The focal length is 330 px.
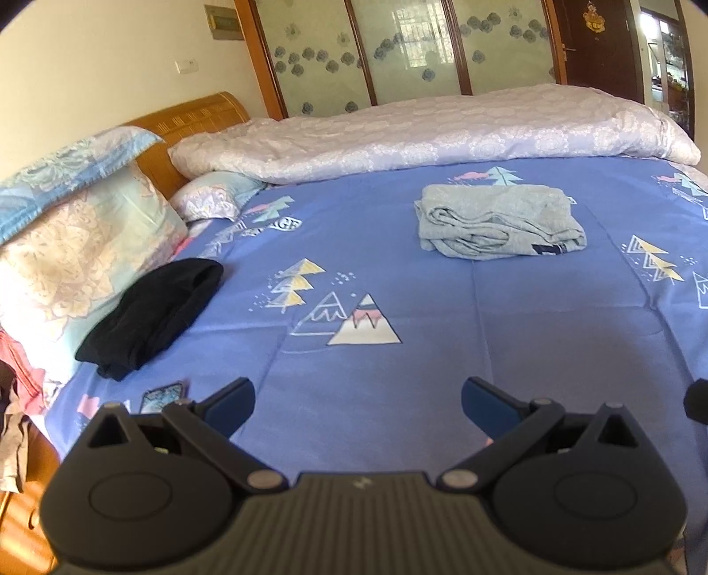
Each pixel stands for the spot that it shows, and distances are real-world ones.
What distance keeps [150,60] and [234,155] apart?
785 millimetres

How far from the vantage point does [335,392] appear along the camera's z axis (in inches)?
12.76

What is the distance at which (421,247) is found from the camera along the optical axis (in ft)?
1.67

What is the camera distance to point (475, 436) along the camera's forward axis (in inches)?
9.76

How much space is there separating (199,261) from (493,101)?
119.6 cm

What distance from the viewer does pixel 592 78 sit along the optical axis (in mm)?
1411

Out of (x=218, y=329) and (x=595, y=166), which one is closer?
(x=218, y=329)

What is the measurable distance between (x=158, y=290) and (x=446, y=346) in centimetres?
48.7

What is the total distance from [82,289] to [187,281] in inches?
9.91

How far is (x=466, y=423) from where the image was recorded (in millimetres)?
261

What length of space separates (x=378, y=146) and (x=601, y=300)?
72.4 cm

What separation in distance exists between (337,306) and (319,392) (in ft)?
0.47

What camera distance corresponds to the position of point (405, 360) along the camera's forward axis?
33.8cm

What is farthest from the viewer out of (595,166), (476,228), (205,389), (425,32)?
(425,32)

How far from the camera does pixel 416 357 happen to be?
0.34 metres

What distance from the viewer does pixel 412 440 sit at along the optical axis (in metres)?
0.26

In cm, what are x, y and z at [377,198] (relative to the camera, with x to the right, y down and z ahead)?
(3.7, -23.3, 70.8)

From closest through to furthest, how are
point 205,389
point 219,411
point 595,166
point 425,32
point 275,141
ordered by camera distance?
point 219,411 < point 205,389 < point 595,166 < point 275,141 < point 425,32

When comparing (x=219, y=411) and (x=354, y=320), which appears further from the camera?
(x=354, y=320)

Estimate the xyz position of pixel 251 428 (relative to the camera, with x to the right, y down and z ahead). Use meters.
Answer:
(-0.111, 0.127, 0.305)

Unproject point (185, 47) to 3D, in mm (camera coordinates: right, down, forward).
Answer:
(-897, -1310, 1111)

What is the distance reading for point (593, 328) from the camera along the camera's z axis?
0.30 m

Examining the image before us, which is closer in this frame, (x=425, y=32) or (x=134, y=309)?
(x=134, y=309)
